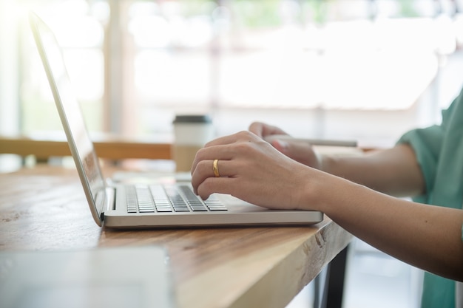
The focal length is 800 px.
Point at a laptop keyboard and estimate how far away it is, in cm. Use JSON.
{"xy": [168, 199], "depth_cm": 80.6}
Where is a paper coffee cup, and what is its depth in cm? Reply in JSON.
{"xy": [190, 138], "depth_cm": 116.4}
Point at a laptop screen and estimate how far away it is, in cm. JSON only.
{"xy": [69, 114], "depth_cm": 78.7}
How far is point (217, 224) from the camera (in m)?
0.738
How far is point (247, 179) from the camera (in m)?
0.752
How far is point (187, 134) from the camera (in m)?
1.165
